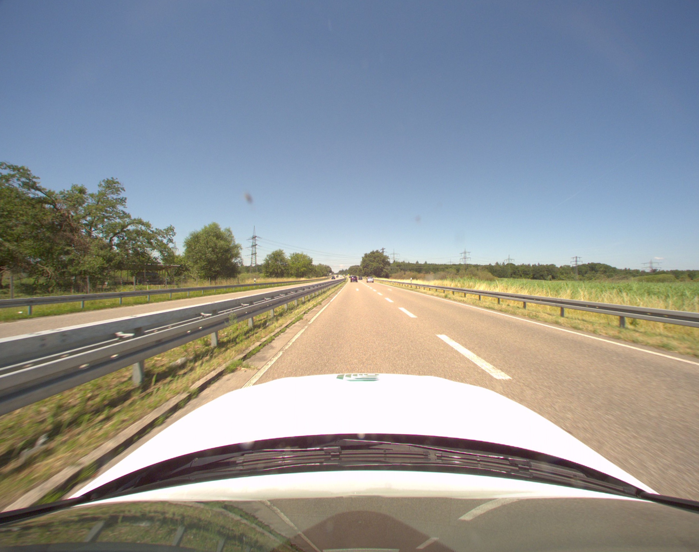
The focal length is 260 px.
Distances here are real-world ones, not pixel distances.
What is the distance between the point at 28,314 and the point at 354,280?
6128 centimetres

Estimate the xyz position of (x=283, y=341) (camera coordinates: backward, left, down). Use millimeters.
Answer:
(-6242, 1686, 1590)

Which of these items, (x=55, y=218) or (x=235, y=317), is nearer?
(x=235, y=317)

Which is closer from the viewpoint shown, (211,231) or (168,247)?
(168,247)

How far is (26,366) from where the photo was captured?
2654mm

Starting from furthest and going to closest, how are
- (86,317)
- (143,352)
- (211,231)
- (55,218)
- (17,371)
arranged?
1. (211,231)
2. (55,218)
3. (86,317)
4. (143,352)
5. (17,371)

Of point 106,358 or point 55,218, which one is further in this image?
point 55,218

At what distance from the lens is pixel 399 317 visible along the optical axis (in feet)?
31.5

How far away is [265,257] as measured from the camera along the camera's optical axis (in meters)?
77.6

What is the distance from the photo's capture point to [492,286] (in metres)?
20.1

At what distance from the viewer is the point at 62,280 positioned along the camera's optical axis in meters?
29.8

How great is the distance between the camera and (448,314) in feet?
34.0

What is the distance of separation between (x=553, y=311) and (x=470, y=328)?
594cm

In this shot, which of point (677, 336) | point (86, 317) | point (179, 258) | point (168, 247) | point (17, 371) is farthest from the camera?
point (179, 258)

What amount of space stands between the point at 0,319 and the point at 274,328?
10463 mm

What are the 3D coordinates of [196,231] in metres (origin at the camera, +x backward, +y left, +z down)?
(-43.80, 26.35, -7.08)

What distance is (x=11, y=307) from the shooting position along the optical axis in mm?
9960

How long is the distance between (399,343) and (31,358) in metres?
5.45

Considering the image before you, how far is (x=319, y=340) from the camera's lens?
20.5ft

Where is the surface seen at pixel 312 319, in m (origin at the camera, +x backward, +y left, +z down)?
(-9.38, 1.50, 1.60)

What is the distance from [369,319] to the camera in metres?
9.20

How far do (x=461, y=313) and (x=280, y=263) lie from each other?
2841 inches

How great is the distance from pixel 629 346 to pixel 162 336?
880 centimetres
